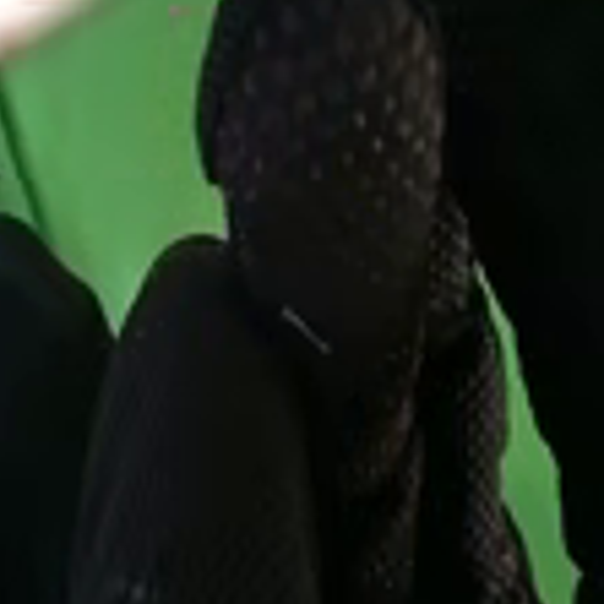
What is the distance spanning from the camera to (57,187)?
124.8 cm

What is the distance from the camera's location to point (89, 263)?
1.266 meters

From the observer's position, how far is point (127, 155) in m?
1.248

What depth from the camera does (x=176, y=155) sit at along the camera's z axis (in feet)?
4.112

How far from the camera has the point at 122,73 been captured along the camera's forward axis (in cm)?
123.1

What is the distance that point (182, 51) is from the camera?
48.52 inches

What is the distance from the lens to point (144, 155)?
125.0 cm

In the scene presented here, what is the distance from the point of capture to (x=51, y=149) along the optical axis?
124.0cm

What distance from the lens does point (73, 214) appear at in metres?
1.254
